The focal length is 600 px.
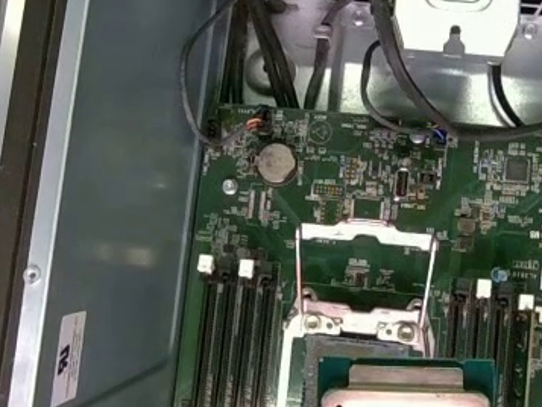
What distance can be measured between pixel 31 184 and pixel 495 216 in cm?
21.5

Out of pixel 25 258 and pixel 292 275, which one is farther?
pixel 292 275

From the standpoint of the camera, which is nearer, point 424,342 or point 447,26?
point 447,26

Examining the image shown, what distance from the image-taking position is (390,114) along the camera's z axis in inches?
12.48

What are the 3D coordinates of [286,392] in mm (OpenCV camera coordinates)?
(8, 94, 304)

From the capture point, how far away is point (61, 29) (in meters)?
0.177

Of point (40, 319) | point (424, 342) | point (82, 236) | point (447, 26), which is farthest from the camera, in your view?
point (424, 342)

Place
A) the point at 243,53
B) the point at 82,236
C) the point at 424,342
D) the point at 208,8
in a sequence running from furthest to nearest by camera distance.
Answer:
the point at 243,53 > the point at 208,8 > the point at 424,342 > the point at 82,236

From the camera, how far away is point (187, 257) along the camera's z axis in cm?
31.7

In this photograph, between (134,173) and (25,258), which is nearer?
(25,258)

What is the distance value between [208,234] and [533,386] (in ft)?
0.593

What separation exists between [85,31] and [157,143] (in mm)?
87

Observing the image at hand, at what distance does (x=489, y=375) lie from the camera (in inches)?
5.90

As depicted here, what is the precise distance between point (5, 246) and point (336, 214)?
0.562ft

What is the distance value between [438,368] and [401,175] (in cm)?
15.7

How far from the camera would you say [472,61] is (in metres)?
0.232

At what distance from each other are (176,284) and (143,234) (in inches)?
2.34

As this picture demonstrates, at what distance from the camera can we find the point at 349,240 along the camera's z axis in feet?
1.002

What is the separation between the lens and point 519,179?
292 mm

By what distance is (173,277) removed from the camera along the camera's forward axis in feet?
1.000

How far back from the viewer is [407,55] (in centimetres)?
23.4

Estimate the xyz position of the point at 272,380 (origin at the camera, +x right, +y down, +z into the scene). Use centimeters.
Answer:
(0.1, 8.9, 30.6)

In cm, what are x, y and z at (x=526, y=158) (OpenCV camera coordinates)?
(13.0, -2.3, 29.3)
